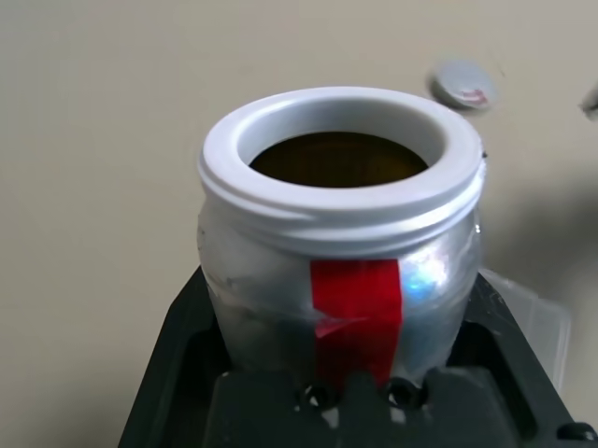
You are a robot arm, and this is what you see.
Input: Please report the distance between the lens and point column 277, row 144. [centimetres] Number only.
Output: 8.9
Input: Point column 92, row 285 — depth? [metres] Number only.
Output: 0.183
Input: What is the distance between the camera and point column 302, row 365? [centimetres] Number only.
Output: 7.0
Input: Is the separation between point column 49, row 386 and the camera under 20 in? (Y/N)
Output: Y
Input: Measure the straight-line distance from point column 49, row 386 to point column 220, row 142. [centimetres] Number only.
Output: 15.5
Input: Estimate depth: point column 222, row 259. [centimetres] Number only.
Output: 7.0
